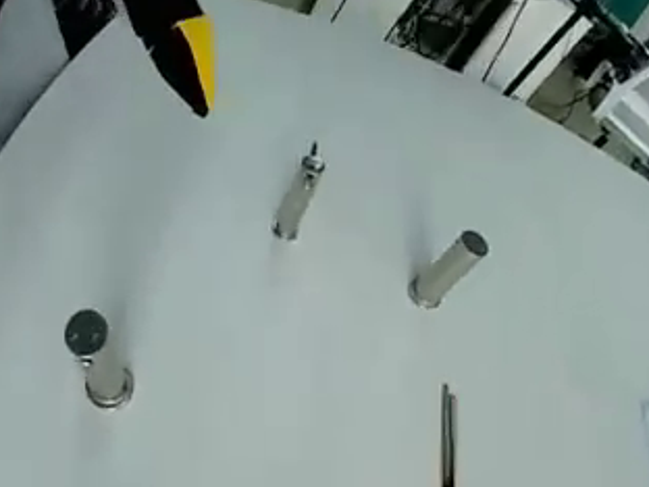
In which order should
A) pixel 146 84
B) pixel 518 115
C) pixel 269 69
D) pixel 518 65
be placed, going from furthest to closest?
pixel 518 65 > pixel 518 115 > pixel 269 69 > pixel 146 84

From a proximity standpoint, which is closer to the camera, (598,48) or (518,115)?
(518,115)

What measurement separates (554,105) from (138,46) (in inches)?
104.99

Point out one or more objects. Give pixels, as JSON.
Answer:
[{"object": "cotter pin", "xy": [444, 442]}]

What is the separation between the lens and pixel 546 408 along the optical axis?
273 mm

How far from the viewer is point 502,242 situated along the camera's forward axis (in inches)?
14.30

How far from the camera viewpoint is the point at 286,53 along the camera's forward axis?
0.425 metres

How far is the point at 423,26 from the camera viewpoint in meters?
2.311

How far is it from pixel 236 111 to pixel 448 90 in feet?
0.912

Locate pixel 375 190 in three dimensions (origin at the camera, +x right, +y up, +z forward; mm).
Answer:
(39, 42, 345)

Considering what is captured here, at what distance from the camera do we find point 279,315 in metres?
0.253

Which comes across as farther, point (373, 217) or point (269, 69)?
point (269, 69)

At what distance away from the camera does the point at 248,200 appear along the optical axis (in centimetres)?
29.6

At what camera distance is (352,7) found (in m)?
1.812

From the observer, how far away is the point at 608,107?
69.28 inches

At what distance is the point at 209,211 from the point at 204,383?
0.113 metres

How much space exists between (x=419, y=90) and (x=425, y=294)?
0.282 m

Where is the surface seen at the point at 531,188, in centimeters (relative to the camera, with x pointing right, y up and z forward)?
(22.0, 6.5, 43.9)
